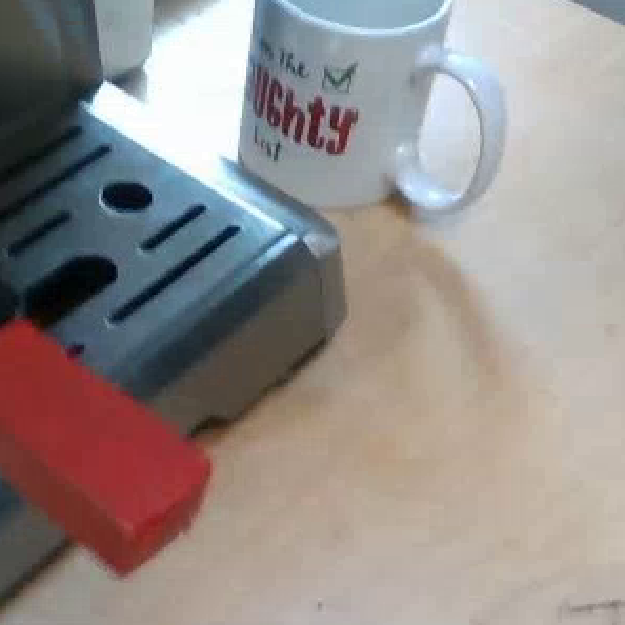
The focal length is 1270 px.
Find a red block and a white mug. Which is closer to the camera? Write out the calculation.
Red block: at (118, 478), depth ≈ 20.4 cm
White mug: at (348, 57), depth ≈ 50.0 cm
Comparison: 20.4 < 50.0
Answer: red block
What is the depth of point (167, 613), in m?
0.404
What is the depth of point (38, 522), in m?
0.379
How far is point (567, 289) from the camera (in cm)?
53.1
